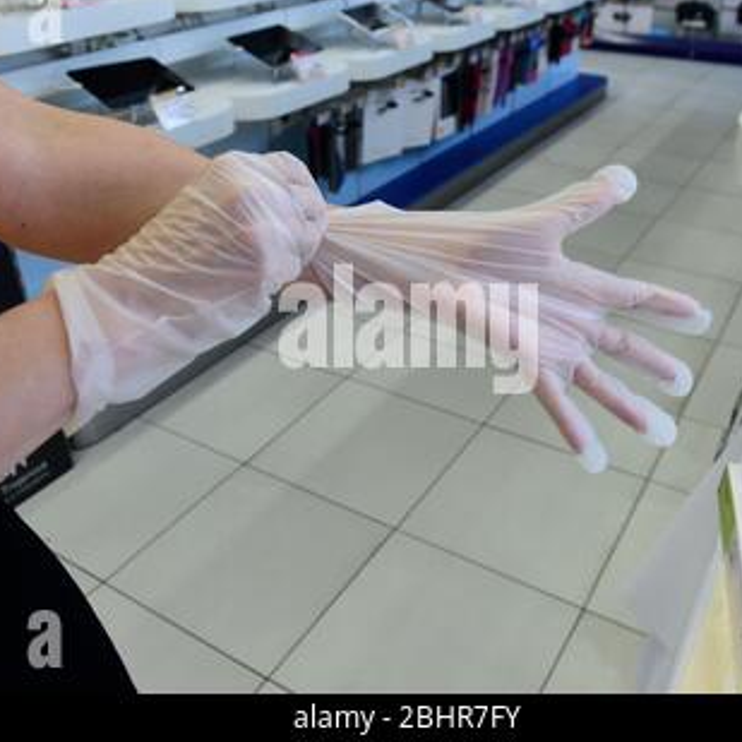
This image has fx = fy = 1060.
1. What's the range from the camera to the white product packaging near x=383, y=126?
Options: 3.10m | 1.99m
1.99m
